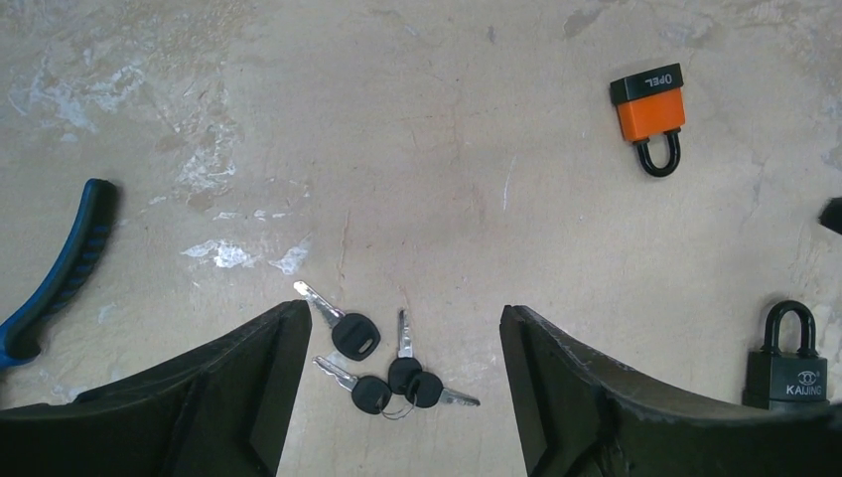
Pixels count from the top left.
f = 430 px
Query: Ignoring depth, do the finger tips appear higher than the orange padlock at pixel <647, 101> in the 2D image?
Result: No.
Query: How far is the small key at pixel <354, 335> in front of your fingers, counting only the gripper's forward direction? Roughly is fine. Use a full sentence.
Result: In the gripper's forward direction, the gap from the tips to the small key at pixel <354, 335> measures 0.05 m.
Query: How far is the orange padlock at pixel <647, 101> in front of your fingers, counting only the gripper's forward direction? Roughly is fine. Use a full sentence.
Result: In the gripper's forward direction, the gap from the tips to the orange padlock at pixel <647, 101> measures 0.18 m.
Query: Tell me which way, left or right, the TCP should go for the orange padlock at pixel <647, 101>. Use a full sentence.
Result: Aligning the TCP with the orange padlock at pixel <647, 101> requires a shift to the right.
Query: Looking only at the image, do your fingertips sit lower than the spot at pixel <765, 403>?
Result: No.
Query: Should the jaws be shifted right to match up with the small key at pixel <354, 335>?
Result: no
